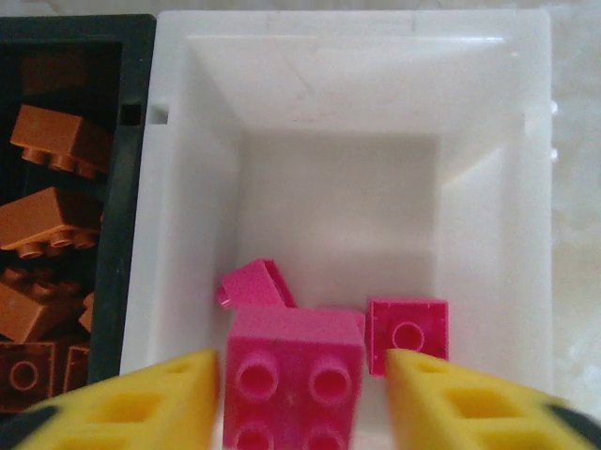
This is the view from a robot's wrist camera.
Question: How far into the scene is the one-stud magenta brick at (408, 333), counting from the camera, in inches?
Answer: 6.0 inches

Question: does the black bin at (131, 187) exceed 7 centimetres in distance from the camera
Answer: yep

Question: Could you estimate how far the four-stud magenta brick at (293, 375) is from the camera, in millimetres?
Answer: 79 millimetres

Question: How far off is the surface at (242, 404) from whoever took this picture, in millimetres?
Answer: 80 millimetres

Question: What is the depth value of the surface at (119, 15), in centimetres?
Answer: 12.0 centimetres

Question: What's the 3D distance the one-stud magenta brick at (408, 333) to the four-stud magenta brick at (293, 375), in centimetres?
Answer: 8.8 centimetres

